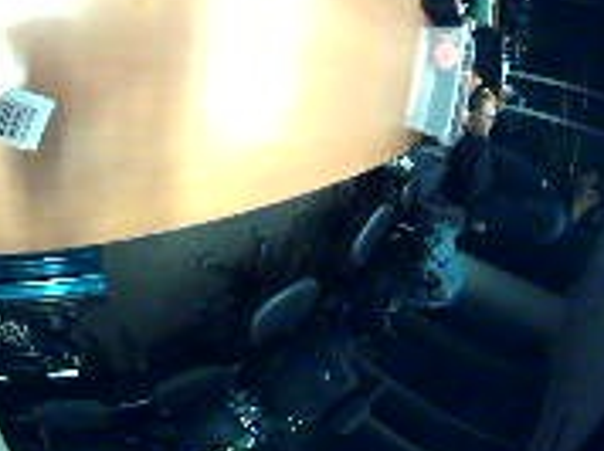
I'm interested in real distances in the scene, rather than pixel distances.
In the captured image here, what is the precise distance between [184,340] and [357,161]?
6.275 feet

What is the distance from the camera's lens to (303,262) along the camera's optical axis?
249.8 centimetres

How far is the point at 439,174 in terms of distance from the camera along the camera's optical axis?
1291 millimetres

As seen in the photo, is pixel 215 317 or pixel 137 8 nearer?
pixel 137 8

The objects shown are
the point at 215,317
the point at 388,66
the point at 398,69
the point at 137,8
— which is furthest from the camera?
the point at 215,317

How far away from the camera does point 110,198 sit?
30.3 centimetres

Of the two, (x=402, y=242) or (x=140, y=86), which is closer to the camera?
(x=140, y=86)

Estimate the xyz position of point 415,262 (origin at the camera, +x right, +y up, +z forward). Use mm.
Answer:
(890, -331, 2056)

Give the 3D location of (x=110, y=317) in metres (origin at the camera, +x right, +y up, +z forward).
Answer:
(-1.075, -0.650, 1.294)

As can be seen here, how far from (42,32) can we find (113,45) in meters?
0.092

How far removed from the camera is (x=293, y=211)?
196.7cm

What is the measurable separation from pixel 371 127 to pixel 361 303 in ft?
6.048

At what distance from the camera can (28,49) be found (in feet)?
0.407

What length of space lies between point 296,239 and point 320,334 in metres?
0.811

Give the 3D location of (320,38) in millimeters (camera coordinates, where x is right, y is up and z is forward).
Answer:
(56, 365, 427)

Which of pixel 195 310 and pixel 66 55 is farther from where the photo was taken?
pixel 195 310

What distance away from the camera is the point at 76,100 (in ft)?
0.654

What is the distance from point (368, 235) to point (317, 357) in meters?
1.152

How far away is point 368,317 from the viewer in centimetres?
224.7

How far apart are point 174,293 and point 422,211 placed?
201.9cm

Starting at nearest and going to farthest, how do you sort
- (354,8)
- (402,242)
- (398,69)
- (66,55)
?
(66,55) → (354,8) → (398,69) → (402,242)

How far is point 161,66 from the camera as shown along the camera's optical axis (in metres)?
0.251

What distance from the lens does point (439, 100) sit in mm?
809
